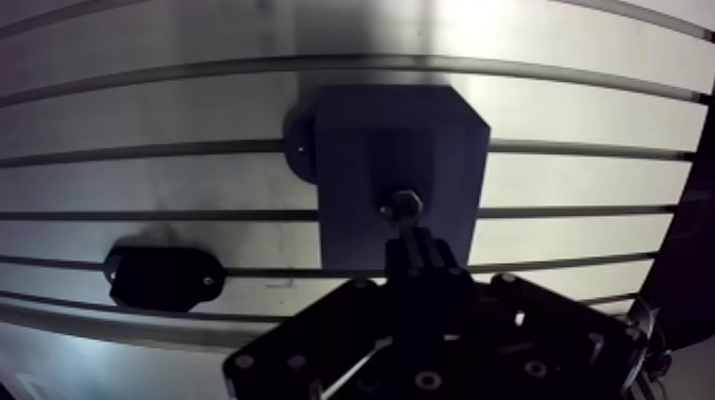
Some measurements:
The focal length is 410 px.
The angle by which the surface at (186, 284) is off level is 24 degrees.
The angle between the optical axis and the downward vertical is 31 degrees.
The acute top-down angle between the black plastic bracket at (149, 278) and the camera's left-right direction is 1 degree.
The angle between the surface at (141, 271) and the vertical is 47 degrees.
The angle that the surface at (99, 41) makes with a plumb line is 90 degrees.
